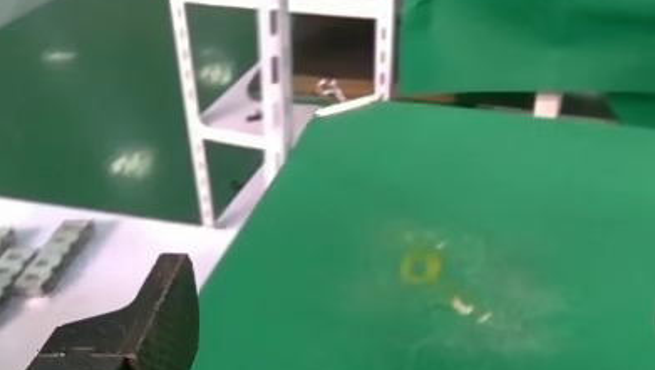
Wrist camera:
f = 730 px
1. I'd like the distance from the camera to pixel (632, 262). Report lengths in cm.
Somewhere near 57.8 centimetres.
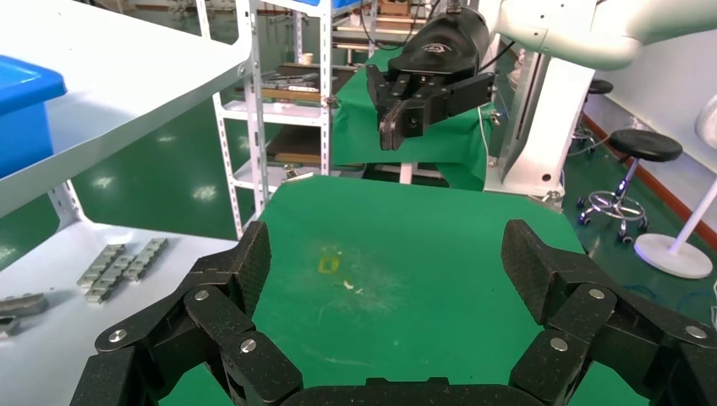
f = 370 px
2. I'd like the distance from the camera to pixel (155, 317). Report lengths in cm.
Somewhere near 9.9 centimetres.
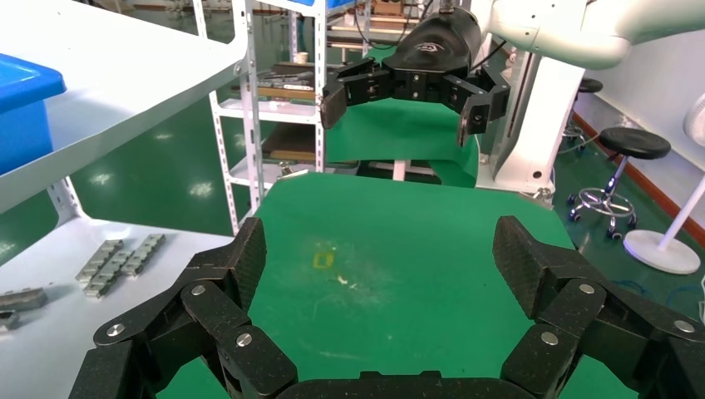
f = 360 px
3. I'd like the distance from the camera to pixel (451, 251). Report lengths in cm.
Somewhere near 62.4 centimetres.
